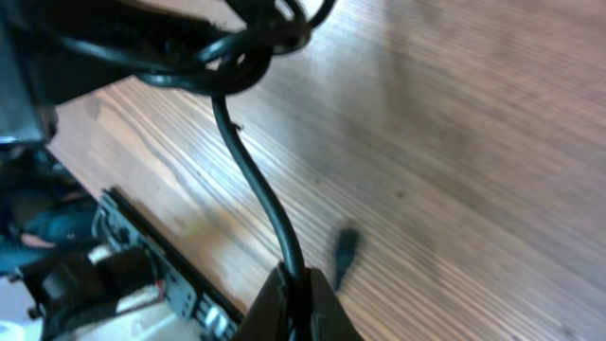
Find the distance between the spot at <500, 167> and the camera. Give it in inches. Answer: Around 8.6 in.
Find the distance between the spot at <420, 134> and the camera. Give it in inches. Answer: Around 9.5 in.
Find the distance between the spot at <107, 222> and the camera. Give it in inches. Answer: Around 19.1 in.
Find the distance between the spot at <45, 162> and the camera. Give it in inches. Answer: Around 73.5 in.
